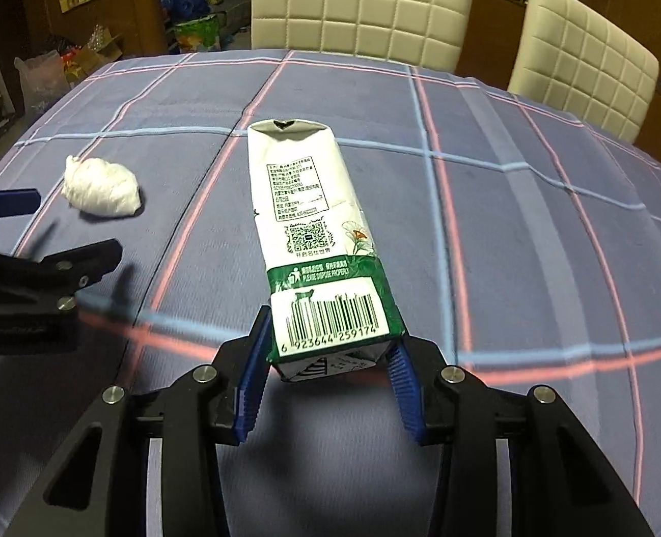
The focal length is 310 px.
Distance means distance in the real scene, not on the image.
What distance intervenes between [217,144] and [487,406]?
23.6 centimetres

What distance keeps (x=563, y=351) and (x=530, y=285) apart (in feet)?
0.15

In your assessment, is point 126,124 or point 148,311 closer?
point 148,311

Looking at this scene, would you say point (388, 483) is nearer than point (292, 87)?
Yes

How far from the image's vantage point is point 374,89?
28.4 cm

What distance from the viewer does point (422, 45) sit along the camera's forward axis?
1.436 ft

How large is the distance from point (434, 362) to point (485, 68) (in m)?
1.91

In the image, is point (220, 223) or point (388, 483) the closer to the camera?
point (388, 483)

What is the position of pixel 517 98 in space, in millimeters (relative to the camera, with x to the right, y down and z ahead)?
(257, -225, 325)

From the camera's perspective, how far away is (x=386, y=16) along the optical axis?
409mm

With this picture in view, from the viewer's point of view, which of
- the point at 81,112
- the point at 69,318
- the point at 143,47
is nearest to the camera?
the point at 69,318

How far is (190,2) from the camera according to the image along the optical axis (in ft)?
5.32

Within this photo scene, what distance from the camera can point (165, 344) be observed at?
136 mm

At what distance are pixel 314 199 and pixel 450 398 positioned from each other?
78 millimetres

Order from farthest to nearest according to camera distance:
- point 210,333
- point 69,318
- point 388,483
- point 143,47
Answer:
point 143,47 → point 210,333 → point 388,483 → point 69,318

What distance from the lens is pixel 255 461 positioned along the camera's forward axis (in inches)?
4.41

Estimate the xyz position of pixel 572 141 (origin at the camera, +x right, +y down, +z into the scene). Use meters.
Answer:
(0.302, -0.149, 0.280)

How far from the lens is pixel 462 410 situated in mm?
64

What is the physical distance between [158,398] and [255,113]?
0.805 feet

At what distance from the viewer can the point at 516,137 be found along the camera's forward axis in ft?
0.86

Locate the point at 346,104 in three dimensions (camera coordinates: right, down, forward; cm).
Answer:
(1.5, -15.1, 26.2)

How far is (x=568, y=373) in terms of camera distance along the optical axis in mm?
135

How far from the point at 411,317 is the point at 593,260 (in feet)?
0.56
